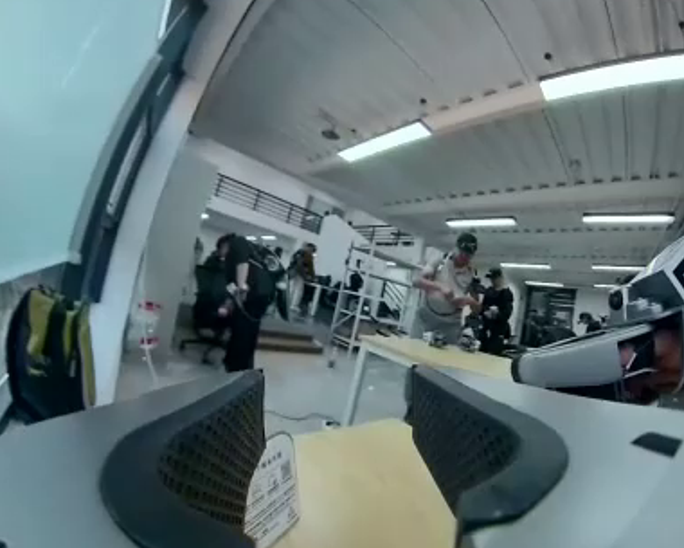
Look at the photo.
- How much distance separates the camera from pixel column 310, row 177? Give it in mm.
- Maybe 4143 mm.
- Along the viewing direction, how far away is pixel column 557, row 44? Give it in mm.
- 1165 mm.
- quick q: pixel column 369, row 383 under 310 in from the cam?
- yes
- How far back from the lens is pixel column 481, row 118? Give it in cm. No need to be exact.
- Looks like 194 cm.
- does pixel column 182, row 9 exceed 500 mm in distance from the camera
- yes
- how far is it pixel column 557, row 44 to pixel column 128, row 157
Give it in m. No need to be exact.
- Around 3.21 m, point to point.
